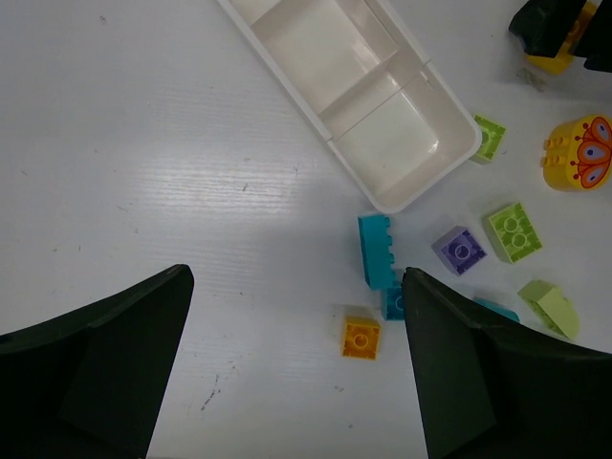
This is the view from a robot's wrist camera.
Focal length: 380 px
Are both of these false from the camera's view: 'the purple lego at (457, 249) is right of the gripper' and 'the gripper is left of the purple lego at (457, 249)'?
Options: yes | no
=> no
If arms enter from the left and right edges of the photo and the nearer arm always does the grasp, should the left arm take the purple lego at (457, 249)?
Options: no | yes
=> no
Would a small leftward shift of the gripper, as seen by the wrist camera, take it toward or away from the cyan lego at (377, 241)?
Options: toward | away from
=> away from
